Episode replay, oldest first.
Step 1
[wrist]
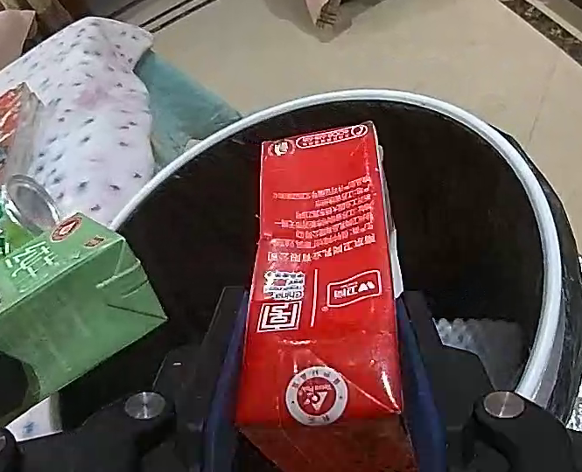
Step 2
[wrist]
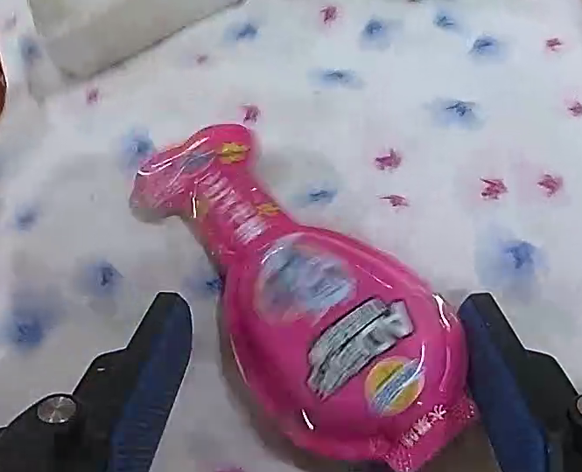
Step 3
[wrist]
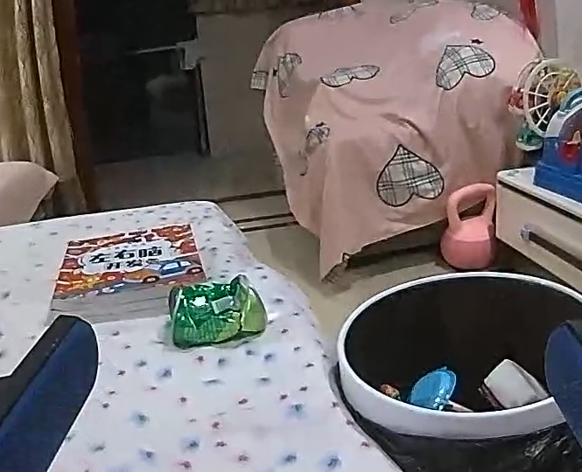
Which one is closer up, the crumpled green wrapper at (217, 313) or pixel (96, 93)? crumpled green wrapper at (217, 313)
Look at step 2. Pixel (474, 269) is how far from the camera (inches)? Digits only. 4.8
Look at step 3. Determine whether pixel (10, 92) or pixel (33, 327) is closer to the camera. pixel (33, 327)
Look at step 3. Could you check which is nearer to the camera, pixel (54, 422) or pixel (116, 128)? pixel (54, 422)
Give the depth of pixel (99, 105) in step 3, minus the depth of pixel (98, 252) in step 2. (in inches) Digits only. 135.2
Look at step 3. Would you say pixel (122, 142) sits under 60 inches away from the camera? no
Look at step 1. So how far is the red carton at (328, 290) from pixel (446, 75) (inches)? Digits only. 39.6
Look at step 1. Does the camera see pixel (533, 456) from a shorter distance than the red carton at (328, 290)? yes
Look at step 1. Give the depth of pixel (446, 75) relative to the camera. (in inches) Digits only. 39.8
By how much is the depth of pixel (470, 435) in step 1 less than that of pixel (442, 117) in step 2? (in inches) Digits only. 2.8
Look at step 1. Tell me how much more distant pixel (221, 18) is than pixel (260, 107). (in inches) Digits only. 17.3
